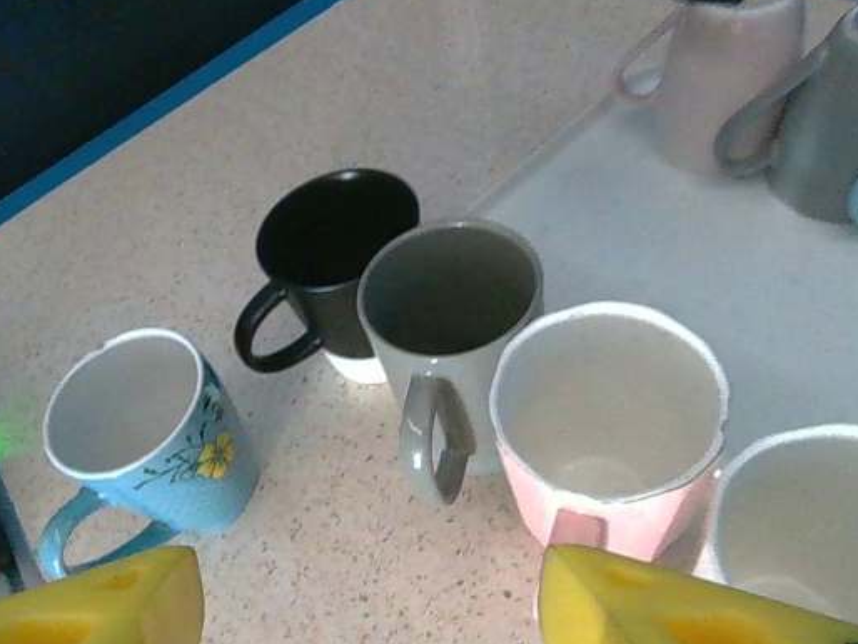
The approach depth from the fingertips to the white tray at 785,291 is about 268 mm.
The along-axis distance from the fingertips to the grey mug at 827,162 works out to 296 mm.
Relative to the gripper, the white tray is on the right.
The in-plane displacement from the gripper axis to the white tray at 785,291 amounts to 235 mm to the right and 66 mm down.
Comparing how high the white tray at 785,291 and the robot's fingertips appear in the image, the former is higher.
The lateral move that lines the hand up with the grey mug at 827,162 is 255 mm to the right.
